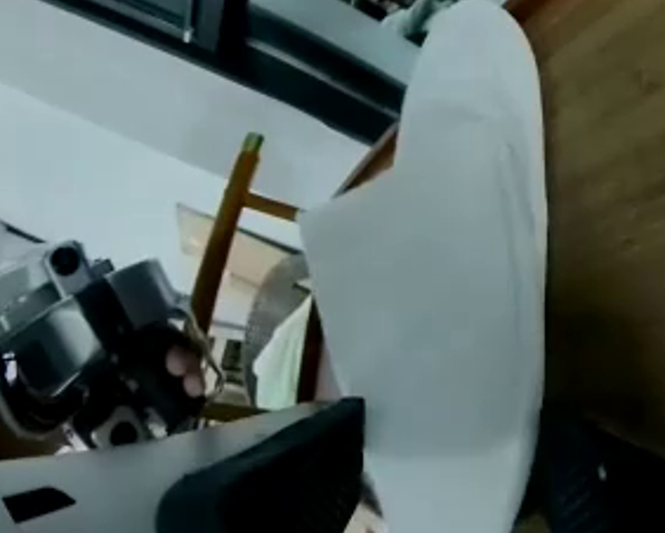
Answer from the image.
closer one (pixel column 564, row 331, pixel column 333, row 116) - pixel column 564, row 331
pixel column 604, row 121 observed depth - 102 mm
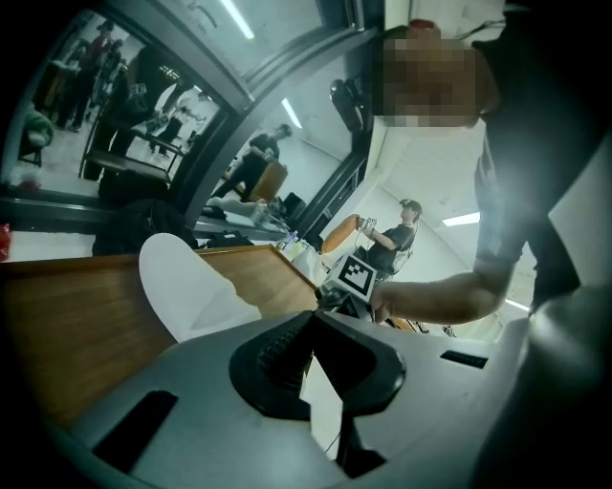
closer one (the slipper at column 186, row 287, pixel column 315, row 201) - the slipper at column 186, row 287
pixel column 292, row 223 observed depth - 2242 mm
